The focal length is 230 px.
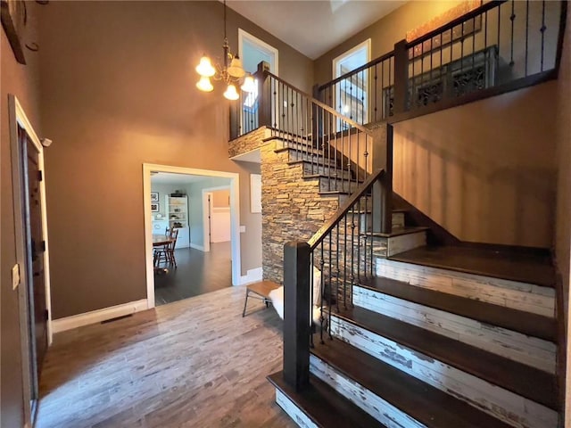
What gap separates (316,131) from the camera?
12.0ft

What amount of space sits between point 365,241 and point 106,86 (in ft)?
12.5

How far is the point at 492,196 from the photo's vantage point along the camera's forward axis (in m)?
2.39

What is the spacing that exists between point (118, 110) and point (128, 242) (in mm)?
1834

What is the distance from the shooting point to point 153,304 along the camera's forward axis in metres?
3.42

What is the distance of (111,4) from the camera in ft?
10.1

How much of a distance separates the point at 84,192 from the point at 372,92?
533 centimetres

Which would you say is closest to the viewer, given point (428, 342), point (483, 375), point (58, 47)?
point (483, 375)

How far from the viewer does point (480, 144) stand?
2.44 meters

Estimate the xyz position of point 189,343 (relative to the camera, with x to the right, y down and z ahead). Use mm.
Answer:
(-1046, 1416, 2494)

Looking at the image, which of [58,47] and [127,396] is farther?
[58,47]

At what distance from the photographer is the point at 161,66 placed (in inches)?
139

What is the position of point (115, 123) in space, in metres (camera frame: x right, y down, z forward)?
(-2.33, -1.24, 3.13)

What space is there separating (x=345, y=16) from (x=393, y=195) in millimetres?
4059

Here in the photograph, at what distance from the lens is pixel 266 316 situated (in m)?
3.12

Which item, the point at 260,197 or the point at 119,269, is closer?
the point at 119,269

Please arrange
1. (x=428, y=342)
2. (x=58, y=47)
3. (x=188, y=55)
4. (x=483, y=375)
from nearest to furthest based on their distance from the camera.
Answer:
1. (x=483, y=375)
2. (x=428, y=342)
3. (x=58, y=47)
4. (x=188, y=55)

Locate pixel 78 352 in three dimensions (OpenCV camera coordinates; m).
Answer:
(-2.13, 1.43, 2.36)

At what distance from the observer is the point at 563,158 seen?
1.35 metres

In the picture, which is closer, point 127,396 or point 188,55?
point 127,396

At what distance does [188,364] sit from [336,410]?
58.2 inches

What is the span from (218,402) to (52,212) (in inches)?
113

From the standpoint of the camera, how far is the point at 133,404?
1.72 metres
